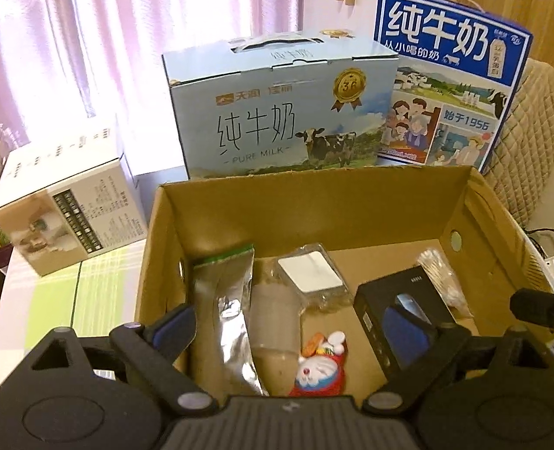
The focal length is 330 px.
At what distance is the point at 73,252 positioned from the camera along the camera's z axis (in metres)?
0.359

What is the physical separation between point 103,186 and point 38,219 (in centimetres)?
9.3

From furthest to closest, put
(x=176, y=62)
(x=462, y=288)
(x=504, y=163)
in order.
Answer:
(x=504, y=163), (x=462, y=288), (x=176, y=62)

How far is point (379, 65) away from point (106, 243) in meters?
0.400

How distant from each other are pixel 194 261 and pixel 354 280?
0.183m

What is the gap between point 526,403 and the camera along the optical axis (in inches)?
1.80

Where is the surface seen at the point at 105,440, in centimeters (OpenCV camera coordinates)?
(-3.2, 3.9, 4.3)

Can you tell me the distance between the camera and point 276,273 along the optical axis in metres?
0.335

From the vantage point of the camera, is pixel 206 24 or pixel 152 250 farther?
pixel 206 24

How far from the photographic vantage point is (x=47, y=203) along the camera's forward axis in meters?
0.295

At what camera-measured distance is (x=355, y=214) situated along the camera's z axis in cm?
34.3

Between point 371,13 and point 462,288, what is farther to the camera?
point 371,13

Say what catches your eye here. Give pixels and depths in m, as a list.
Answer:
- open cardboard box (387, 201): 0.332 m
- silver foil pouch (230, 301): 0.283 m
- red-and-white cat toy (322, 366): 0.256 m
- white card (313, 277): 0.324 m

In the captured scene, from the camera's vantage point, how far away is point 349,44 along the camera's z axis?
348 millimetres

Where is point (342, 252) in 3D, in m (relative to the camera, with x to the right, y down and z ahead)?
(0.079, 0.033, 0.385)

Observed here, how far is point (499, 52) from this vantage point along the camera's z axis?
31.5cm

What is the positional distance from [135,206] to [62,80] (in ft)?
3.437

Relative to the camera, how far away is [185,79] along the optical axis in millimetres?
278
